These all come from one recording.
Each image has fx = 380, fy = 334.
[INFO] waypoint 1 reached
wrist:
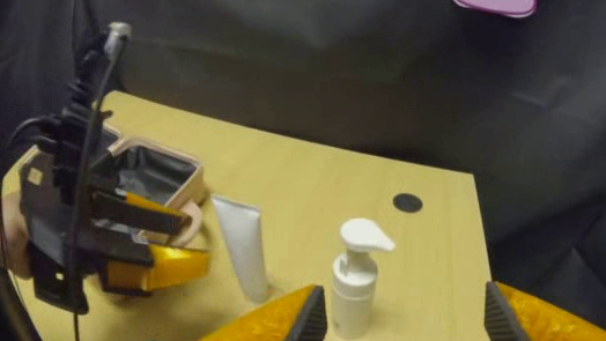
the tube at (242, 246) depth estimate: 38.9 centimeters
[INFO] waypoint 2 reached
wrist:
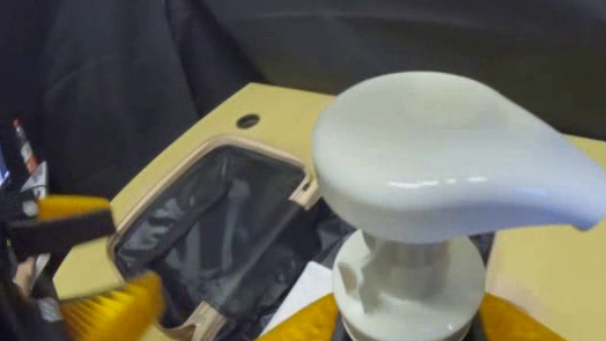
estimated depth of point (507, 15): 48.4 centimeters
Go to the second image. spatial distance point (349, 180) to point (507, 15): 58.7 centimeters
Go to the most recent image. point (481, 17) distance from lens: 50.7 centimeters
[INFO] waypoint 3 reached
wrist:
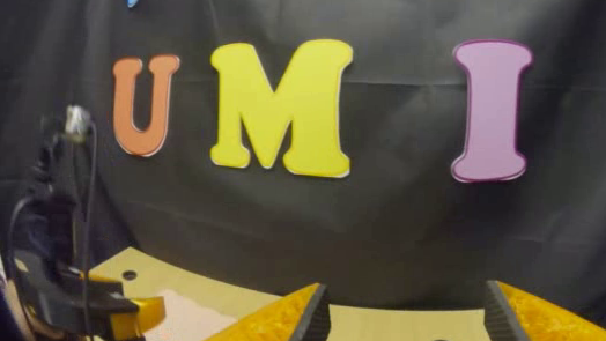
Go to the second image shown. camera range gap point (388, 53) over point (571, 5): 19.2 centimeters
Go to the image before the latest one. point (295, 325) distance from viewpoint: 12.2 centimeters
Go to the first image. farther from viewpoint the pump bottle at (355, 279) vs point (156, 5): point (156, 5)
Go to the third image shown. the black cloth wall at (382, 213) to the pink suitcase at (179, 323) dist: 54.4 centimeters
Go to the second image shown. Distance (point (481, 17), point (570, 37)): 15.0 centimeters
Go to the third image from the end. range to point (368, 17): 64.8 centimeters
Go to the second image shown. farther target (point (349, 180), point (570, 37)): point (570, 37)
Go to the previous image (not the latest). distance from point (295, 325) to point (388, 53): 57.6 centimeters
